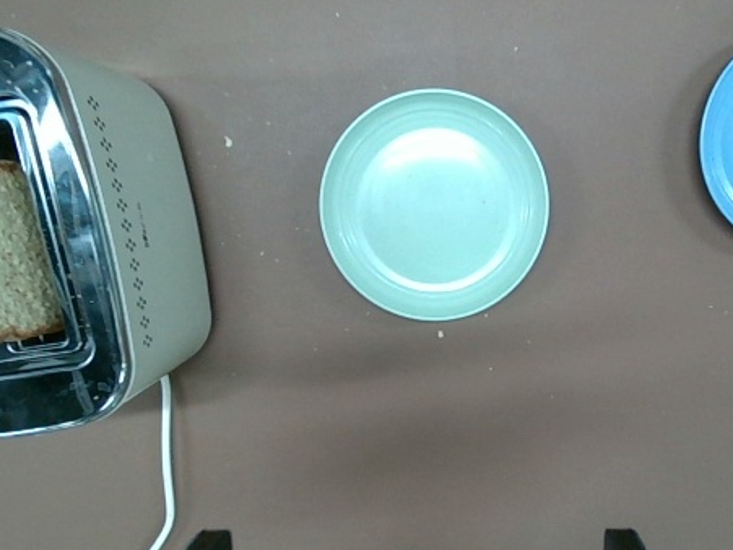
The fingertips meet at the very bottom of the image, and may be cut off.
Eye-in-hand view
Seen from the wrist camera, the toaster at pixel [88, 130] is offset from the fingertips by 0.222m to the left.
Measured in the wrist cam image, the toaster's vertical distance from the end effector's aim line is 0.150m up.
Relative to the camera, the mint-green plate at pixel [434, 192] sits at a depth of 0.564m.
